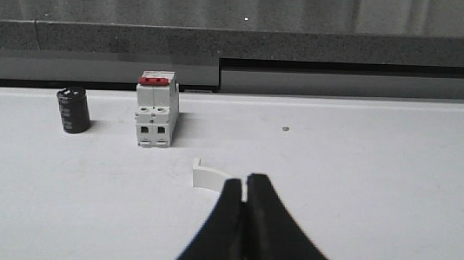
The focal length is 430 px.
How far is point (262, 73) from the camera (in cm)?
58.2
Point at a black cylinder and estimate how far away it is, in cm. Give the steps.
Pixel: (72, 100)
Edges: (70, 88), (77, 132)
Apparent span = √((77 - 70)² + (132 - 88)²) = 45 px
Real span ≈ 5.1 cm
Depth = focal length · real span / apparent span = 430 · 5.1 / 45 = 48.7 cm
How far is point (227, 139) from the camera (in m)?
0.49
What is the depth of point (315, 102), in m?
0.58
